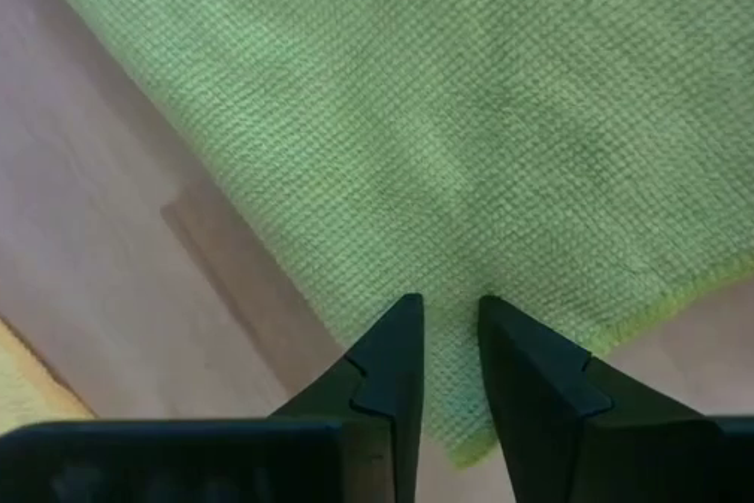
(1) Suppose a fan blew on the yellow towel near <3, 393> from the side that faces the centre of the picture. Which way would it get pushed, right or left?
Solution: Left
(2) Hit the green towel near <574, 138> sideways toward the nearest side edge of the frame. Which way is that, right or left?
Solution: Right
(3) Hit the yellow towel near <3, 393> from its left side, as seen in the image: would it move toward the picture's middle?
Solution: Yes
